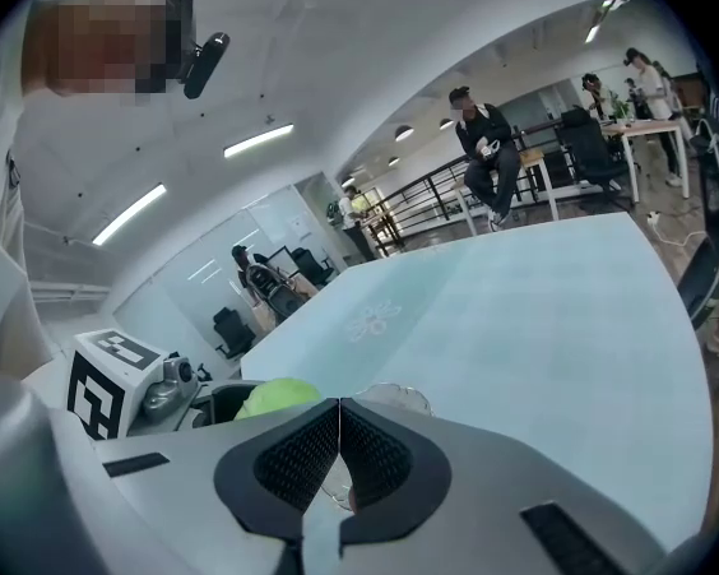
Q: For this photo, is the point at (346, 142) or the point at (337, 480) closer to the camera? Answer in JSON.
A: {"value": "point at (337, 480)"}
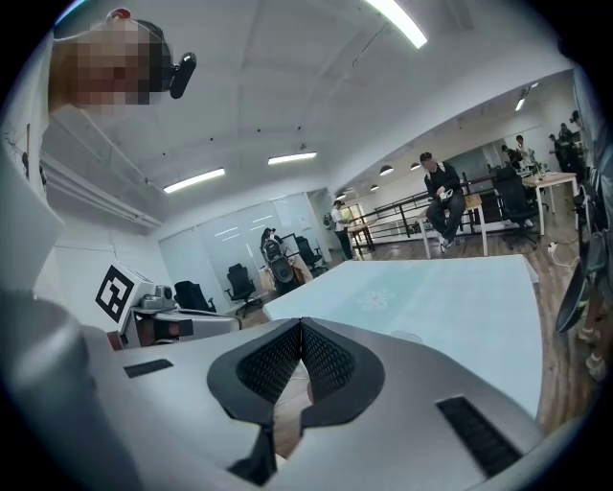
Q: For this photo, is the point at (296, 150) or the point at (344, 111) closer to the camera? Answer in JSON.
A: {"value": "point at (344, 111)"}
